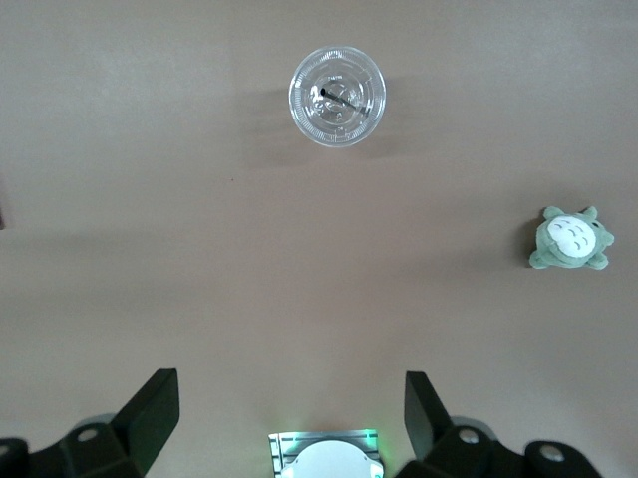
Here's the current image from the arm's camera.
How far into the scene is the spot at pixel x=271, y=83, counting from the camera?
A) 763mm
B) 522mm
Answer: B)
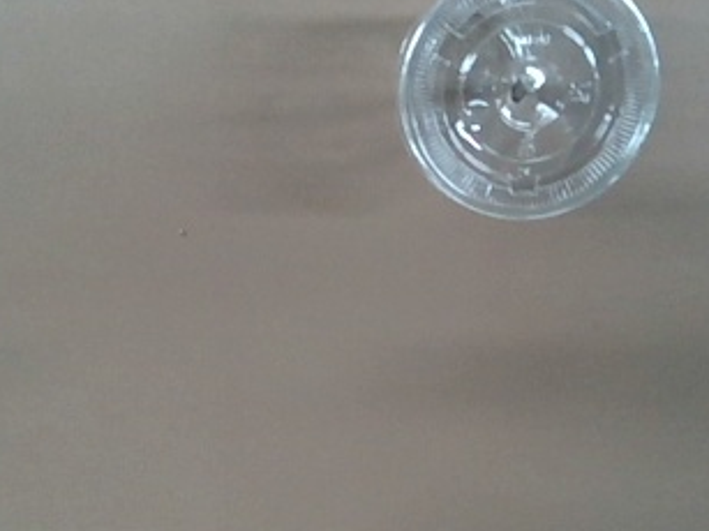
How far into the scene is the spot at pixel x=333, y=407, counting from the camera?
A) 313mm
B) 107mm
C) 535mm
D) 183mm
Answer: C)
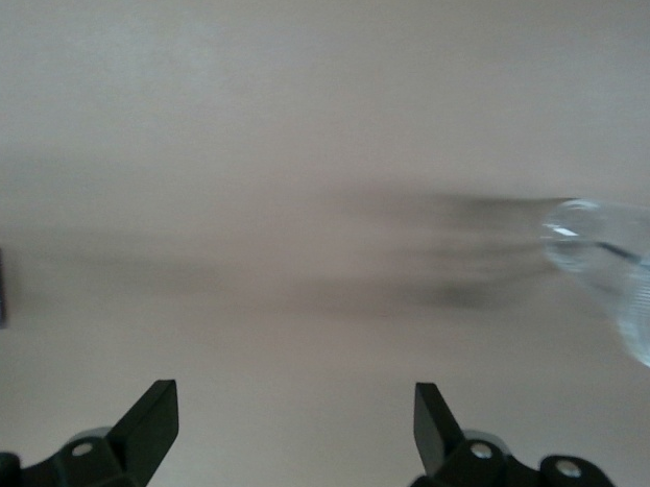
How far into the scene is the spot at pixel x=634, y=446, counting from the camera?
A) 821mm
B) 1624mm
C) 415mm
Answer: C)
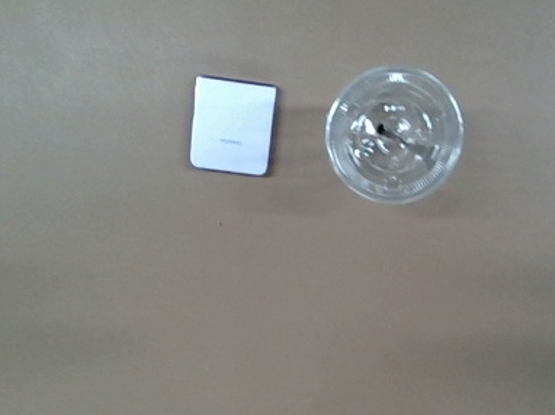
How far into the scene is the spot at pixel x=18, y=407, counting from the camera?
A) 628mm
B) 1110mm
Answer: A)
